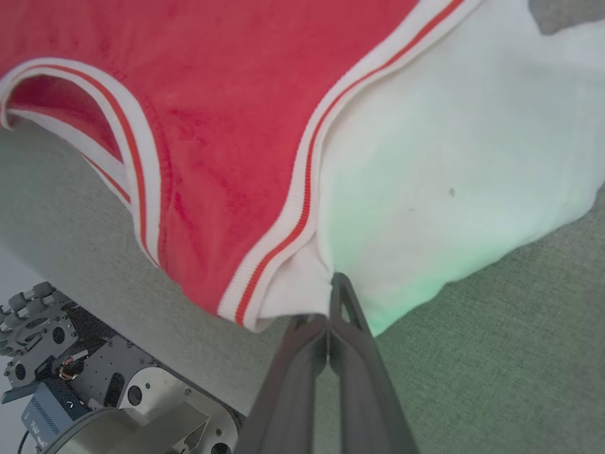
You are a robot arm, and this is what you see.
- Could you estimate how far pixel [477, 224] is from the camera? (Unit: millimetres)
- The camera is 112 millimetres from pixel [477, 224].
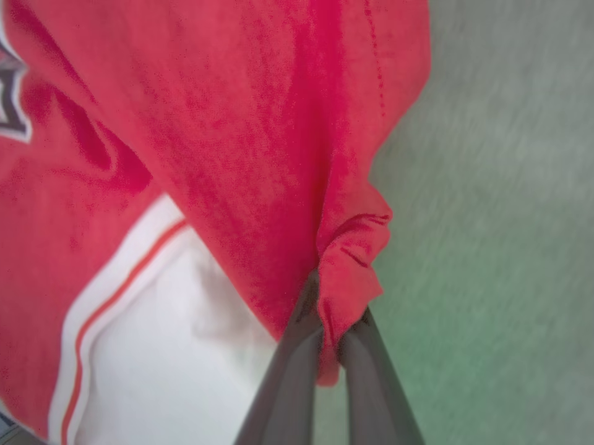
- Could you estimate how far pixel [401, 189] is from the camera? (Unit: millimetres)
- The camera is 107 millimetres from pixel [401, 189].
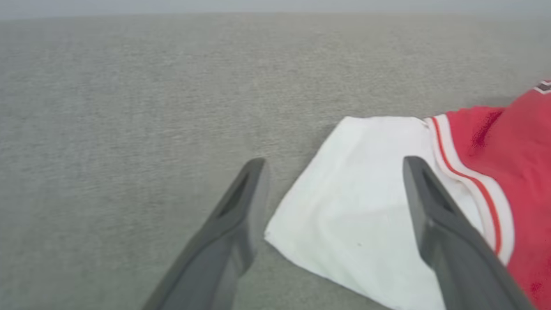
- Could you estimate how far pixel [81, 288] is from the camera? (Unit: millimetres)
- The camera is 185 millimetres from pixel [81, 288].
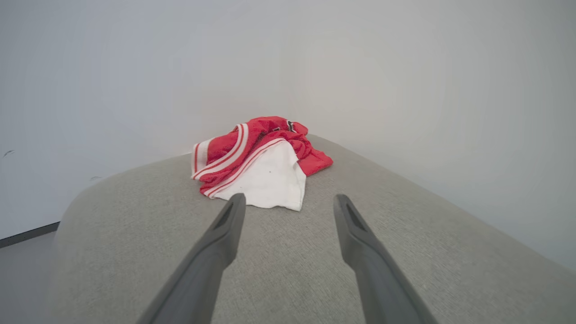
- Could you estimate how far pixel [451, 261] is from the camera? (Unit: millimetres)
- The camera is 215 millimetres from pixel [451, 261].
